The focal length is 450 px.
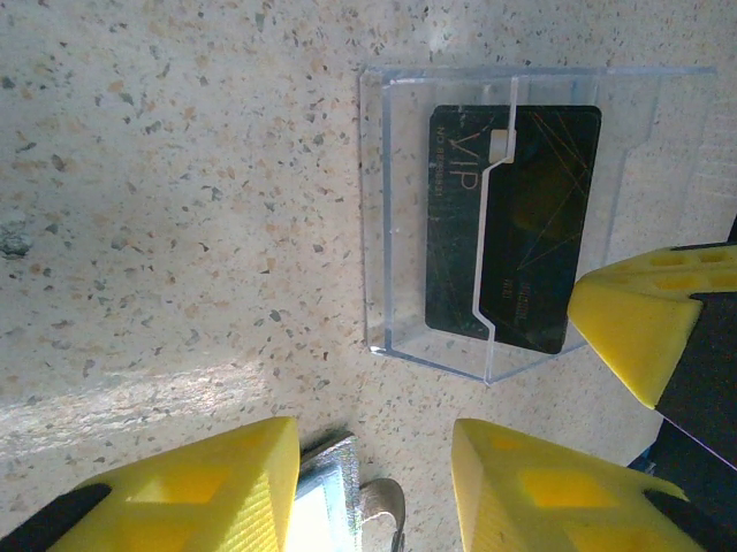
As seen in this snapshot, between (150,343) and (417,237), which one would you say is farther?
(417,237)

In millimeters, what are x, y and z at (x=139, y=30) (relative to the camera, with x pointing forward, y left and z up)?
(102, 53, 56)

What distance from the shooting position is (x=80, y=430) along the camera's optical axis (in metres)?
0.119

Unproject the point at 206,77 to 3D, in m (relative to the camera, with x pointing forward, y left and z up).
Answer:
(0.114, 0.041, 0.051)

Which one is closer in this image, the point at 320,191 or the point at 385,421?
the point at 320,191

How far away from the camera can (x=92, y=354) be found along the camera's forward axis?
0.380ft

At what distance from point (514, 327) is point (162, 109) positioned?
13.1 centimetres

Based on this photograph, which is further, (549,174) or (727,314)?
(549,174)

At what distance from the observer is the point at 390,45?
146mm

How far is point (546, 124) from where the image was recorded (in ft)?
0.446

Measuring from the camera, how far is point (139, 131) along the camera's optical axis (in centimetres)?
10.8

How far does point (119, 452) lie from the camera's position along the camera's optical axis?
12.8cm

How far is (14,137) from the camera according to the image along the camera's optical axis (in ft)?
0.307

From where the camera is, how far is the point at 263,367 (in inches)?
5.96

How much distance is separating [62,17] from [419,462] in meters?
0.225

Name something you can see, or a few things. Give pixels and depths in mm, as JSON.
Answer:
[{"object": "black credit card", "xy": [513, 224], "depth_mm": 149}]

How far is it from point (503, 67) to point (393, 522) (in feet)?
0.735

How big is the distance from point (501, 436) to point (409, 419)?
141mm
